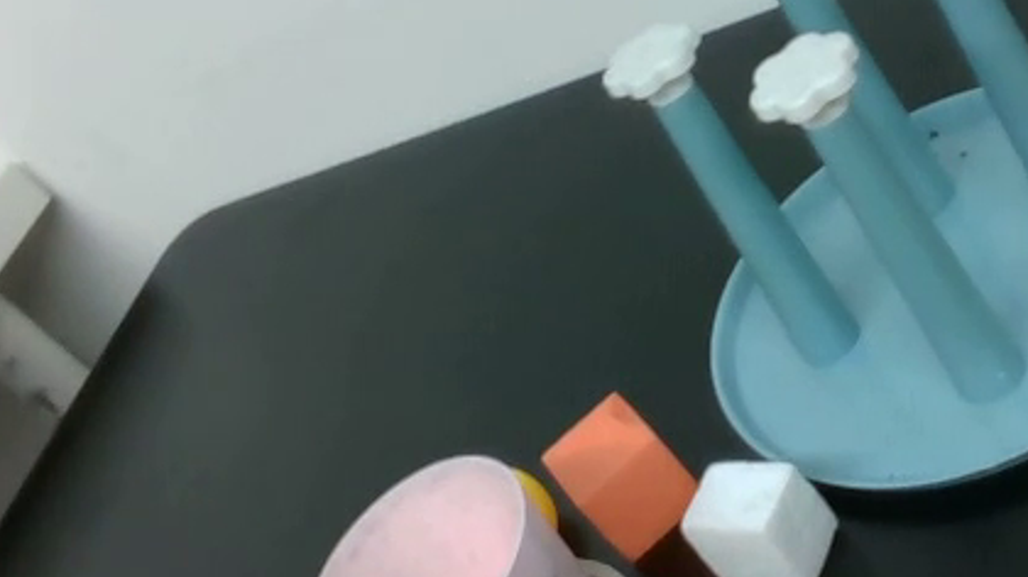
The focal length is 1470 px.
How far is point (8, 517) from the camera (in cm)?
67.8
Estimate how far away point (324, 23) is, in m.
0.694
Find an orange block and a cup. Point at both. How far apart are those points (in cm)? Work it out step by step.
Orange block: pixel (613, 465), depth ≈ 43.2 cm
Cup: pixel (466, 570), depth ≈ 41.1 cm
Gap in the image plane ≈ 4.7 cm
Depth gap = 43.2 − 41.1 = 2.1 cm
Total distance = √(gap in the image plane² + depth gap²) = √(4.7² + 2.1²) = 5.1 cm
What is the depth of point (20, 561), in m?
0.643
